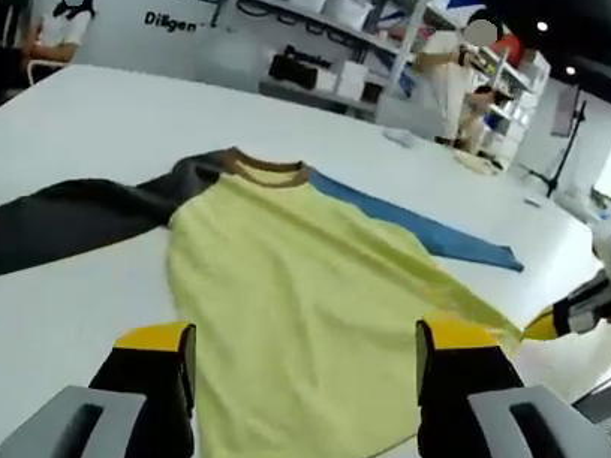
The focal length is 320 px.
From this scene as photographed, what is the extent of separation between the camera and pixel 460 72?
145.1 centimetres

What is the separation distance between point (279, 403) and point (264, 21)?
9.130ft

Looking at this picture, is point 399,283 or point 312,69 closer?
point 399,283

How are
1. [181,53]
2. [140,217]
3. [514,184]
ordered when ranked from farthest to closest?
[181,53] → [514,184] → [140,217]

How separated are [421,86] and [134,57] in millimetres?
2136

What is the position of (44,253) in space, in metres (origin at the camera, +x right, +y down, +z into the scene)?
(-0.219, 0.030, 0.201)

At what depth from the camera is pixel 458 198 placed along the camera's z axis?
75.9cm

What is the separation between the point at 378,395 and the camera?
0.213m

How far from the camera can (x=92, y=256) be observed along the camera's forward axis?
0.230 meters

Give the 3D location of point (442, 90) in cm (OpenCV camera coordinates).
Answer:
(74.4, -72.7, 148.1)

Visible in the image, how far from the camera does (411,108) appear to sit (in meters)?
1.468

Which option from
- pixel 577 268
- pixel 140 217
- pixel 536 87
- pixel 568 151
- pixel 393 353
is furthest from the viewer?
pixel 536 87

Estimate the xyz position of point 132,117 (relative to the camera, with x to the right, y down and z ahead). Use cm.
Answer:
(-33.2, -20.1, 51.4)

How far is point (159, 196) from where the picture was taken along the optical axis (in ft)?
1.029

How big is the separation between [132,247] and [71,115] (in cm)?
37.9

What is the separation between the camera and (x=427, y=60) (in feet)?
4.821

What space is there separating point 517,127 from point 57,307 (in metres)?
5.040

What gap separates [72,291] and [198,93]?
2.581 ft

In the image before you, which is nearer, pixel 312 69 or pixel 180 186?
pixel 180 186

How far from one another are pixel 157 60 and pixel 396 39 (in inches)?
79.33

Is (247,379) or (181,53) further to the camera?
(181,53)

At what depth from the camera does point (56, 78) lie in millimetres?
571

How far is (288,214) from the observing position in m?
0.385
